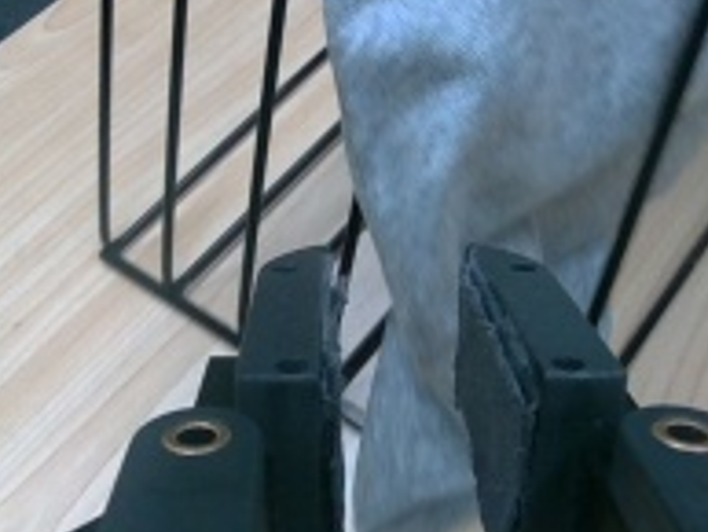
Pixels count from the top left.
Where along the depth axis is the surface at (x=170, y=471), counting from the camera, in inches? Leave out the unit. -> 3
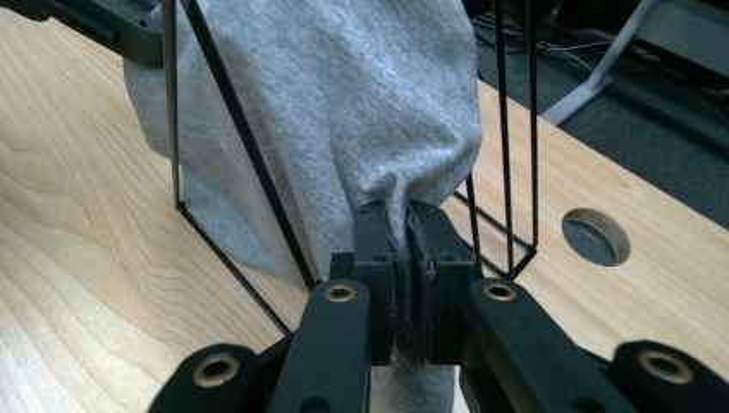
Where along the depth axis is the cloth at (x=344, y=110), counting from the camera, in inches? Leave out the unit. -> 4
